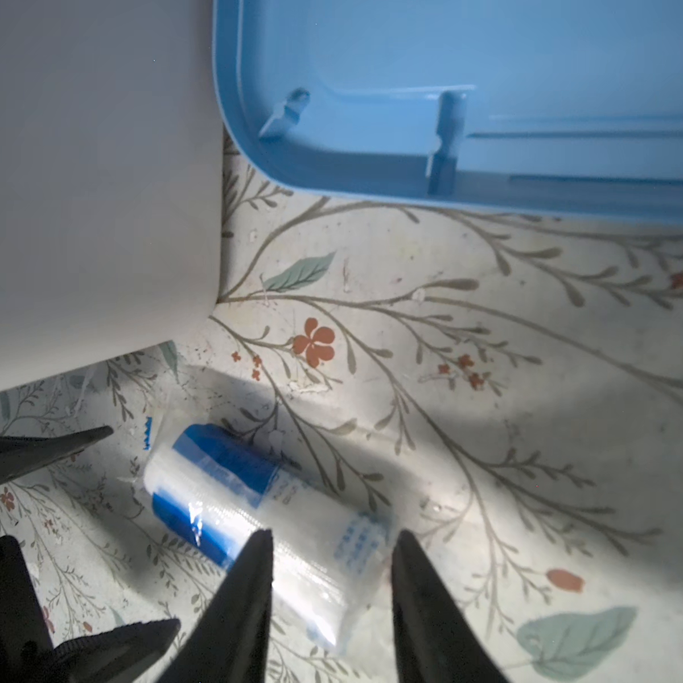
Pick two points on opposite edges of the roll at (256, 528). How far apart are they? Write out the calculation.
Real size ≈ 8.6 cm
Opposite edges: (146, 466), (372, 594)
Apparent size = √((372 - 146)² + (594 - 466)²) = 260 px
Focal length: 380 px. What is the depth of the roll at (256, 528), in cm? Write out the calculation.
Depth = focal length · real size / apparent size = 380 · 8.6 / 260 = 12.6 cm
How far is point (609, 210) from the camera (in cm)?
7.9
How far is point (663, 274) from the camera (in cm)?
8.7
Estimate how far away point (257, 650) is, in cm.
7.8
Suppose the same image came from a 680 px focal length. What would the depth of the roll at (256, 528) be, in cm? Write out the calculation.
Depth = focal length · real size / apparent size = 680 · 8.6 / 260 = 22.5 cm
